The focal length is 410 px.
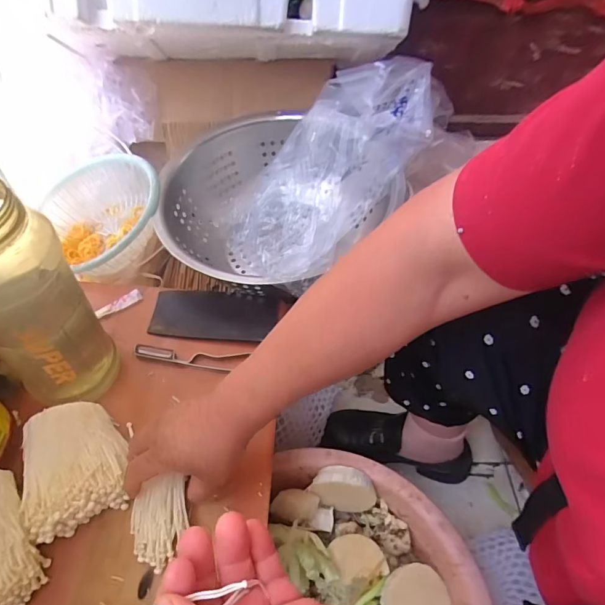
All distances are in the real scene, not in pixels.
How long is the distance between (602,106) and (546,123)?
2.8cm

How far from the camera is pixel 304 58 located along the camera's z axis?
785mm

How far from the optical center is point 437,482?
71.4 cm

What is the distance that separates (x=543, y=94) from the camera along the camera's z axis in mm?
1432

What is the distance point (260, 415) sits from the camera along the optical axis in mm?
337

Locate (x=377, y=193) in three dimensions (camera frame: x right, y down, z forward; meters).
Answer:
(0.111, -0.161, 0.676)

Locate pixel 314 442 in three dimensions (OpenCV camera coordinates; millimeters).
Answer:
(18, 245, 696)

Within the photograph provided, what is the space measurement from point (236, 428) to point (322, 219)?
0.965ft

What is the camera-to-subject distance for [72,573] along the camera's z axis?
357 mm

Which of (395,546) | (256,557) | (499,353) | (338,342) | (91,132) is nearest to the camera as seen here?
(256,557)

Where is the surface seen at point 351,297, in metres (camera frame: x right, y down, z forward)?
(0.032, -0.001, 0.294)

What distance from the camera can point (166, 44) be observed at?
0.699 m

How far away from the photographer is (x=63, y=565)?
360 millimetres

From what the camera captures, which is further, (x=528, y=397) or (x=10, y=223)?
(x=528, y=397)

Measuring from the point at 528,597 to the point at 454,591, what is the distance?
0.119m

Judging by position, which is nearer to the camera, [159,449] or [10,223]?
[10,223]

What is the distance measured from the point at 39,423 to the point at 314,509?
1.205 ft

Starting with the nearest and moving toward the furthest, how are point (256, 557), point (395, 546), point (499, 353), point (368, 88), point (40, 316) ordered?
point (256, 557) < point (40, 316) < point (499, 353) < point (395, 546) < point (368, 88)

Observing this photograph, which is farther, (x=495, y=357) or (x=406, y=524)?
(x=406, y=524)

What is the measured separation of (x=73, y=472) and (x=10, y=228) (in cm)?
23.4

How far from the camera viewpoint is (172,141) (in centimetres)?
75.9

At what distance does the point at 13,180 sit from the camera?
0.721 meters

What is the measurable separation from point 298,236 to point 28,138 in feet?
1.777
